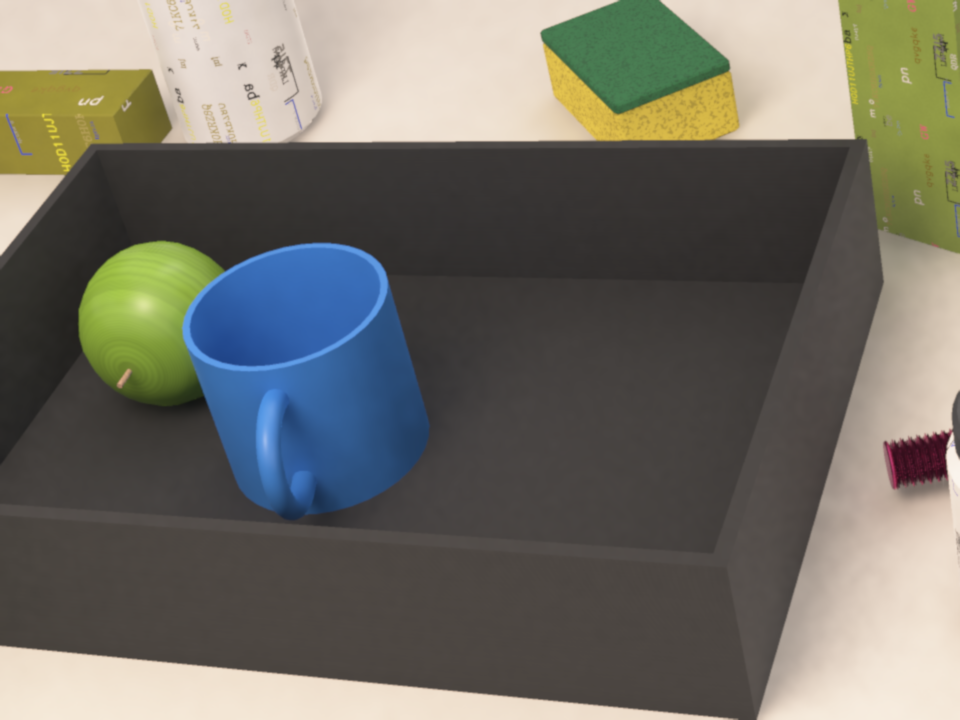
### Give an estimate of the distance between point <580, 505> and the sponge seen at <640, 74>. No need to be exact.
about 11 inches

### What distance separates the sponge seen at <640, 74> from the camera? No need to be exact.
about 41 inches

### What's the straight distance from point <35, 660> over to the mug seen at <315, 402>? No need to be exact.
about 6 inches

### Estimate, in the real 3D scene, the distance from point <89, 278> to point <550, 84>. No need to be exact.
about 11 inches

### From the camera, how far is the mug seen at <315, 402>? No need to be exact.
about 33 inches

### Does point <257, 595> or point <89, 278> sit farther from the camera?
point <89, 278>

